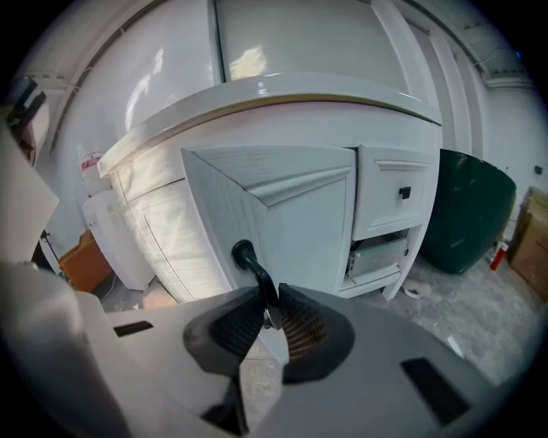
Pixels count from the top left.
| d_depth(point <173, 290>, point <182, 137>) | 17 centimetres |
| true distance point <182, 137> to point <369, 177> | 38 centimetres |
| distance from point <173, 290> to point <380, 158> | 72 centimetres |
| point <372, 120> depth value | 18 centimetres |
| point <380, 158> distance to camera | 21 centimetres |
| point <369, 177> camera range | 23 centimetres |
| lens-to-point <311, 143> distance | 21 centimetres |
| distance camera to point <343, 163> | 21 centimetres |
